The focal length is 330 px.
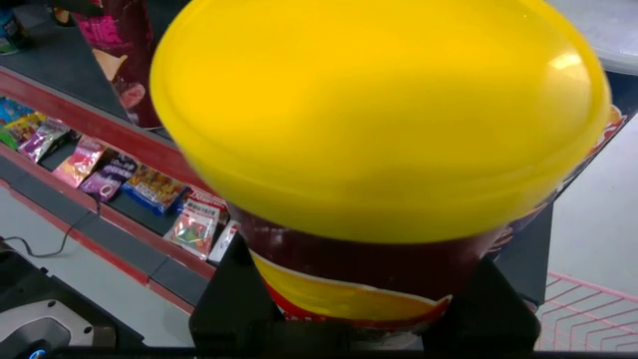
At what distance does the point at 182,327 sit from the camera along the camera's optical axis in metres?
1.14

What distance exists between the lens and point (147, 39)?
34.8 cm

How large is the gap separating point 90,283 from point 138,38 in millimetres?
1232

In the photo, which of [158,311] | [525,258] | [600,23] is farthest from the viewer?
[158,311]

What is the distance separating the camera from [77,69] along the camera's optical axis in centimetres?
51.9

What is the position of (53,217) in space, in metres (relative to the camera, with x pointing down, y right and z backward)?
(0.150, -1.092, -1.351)

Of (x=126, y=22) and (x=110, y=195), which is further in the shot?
(x=110, y=195)

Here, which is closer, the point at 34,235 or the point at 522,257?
the point at 522,257

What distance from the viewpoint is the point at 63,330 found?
14.05 inches

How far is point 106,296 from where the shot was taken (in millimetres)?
1197

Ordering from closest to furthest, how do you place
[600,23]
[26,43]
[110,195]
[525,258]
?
[600,23], [525,258], [26,43], [110,195]

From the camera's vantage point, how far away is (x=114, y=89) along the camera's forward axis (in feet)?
1.22

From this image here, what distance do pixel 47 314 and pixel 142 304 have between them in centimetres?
92.0

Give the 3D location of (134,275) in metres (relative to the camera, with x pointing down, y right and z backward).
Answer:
(0.348, -0.678, -1.209)

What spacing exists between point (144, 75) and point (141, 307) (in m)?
1.08

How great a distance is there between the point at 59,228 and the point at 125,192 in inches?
29.47

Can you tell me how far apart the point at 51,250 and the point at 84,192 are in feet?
2.18

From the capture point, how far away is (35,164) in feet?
3.23

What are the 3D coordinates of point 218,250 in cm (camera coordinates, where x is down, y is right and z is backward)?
(16.1, -23.0, -76.2)

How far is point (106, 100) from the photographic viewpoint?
462 millimetres

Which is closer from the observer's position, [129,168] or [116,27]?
[116,27]

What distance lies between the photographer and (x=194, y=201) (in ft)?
2.66

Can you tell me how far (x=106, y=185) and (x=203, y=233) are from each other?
34.3cm
